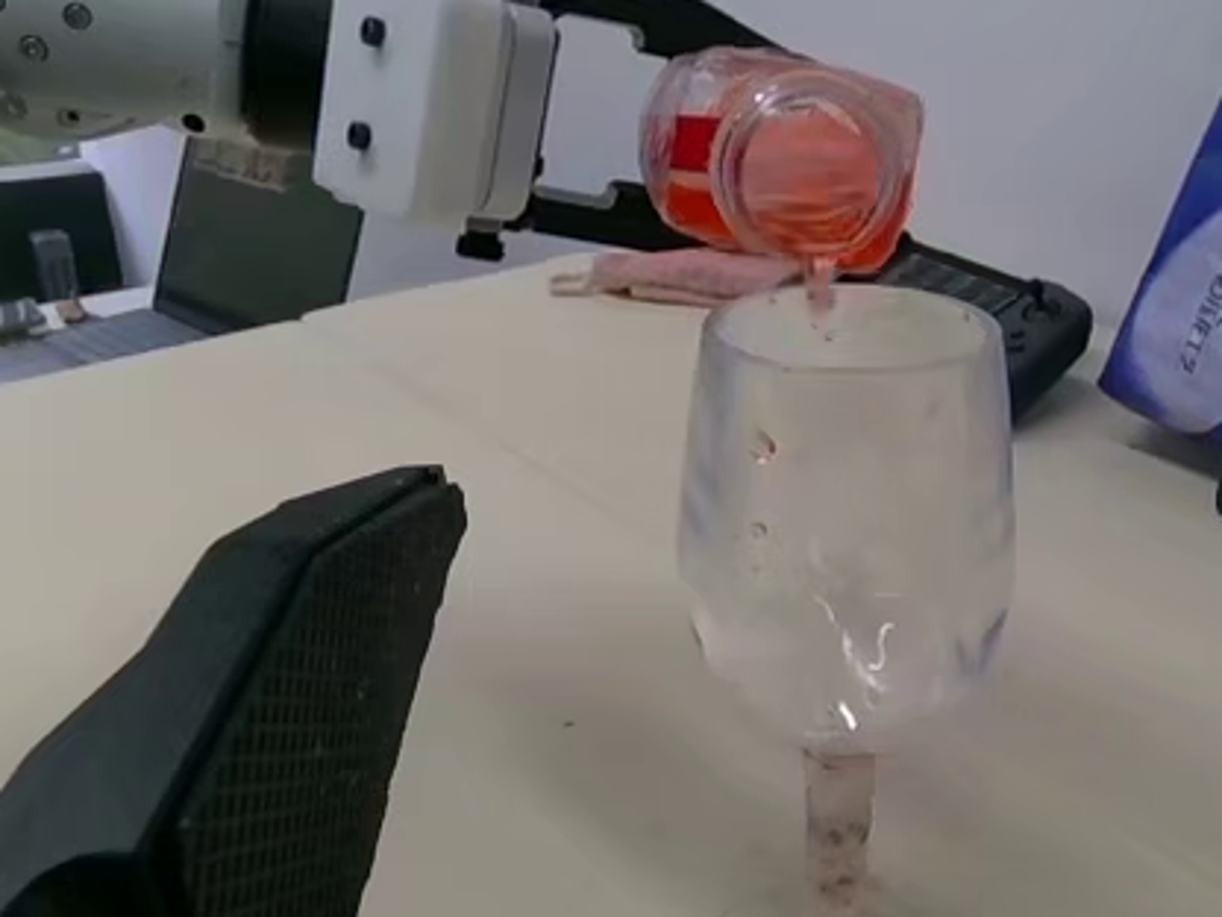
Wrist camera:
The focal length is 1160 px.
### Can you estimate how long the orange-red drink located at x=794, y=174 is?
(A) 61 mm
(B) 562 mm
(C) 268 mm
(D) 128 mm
(A)

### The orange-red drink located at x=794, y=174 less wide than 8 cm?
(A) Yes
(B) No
(A)

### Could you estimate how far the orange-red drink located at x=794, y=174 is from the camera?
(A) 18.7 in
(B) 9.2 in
(B)

